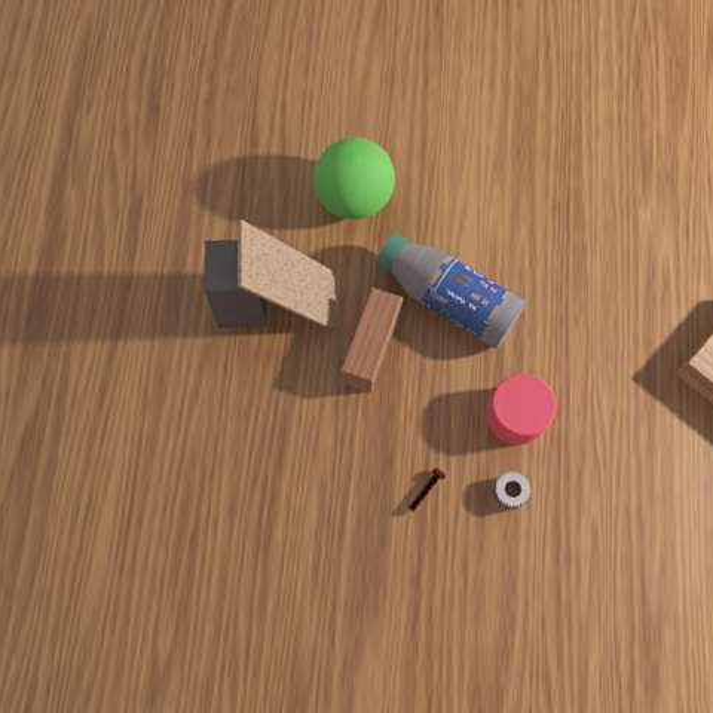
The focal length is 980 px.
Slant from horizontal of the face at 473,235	0°
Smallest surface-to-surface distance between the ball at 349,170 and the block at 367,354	0.062 metres
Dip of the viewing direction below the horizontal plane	72°
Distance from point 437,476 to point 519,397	0.087 metres
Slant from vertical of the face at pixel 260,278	33°
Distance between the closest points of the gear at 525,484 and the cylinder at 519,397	0.025 metres
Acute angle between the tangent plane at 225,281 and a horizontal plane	1°
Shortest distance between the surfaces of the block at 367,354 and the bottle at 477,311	0.008 metres
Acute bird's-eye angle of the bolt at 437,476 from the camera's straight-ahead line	37°
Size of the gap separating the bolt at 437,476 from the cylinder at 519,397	0.053 metres
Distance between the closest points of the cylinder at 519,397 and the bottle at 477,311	0.027 metres
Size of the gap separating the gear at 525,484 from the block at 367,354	0.121 metres
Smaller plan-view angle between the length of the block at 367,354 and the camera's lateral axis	71°
